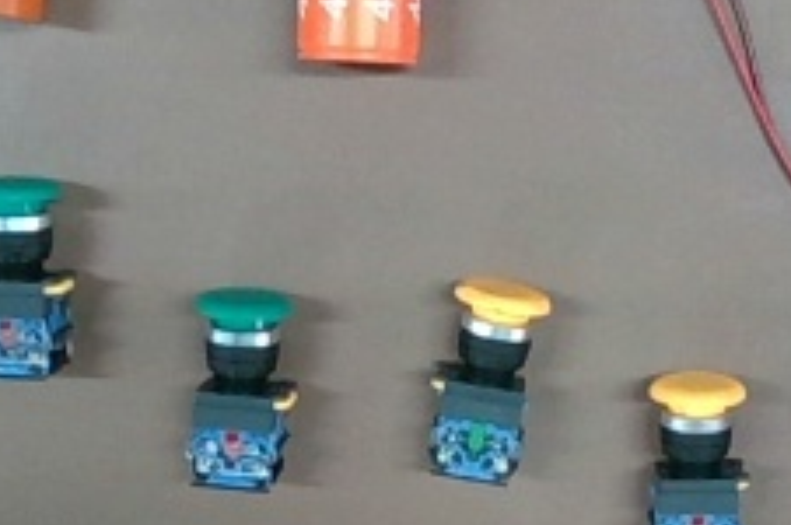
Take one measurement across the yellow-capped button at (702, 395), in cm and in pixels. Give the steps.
Actual size: about 3.9 cm
Opposite edges: (649, 395), (747, 395)
Size in pixels = 747 - 649 = 98 px
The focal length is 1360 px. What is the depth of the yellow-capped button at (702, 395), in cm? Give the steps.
Depth = focal length * actual size / size in pixels = 1360 * 3.9 / 98 = 54.1 cm
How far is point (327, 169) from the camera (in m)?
0.553
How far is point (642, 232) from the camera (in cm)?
55.7
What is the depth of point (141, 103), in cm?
54.9
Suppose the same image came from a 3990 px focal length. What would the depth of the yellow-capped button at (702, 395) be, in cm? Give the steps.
Depth = focal length * actual size / size in pixels = 3990 * 3.9 / 98 = 158.8 cm
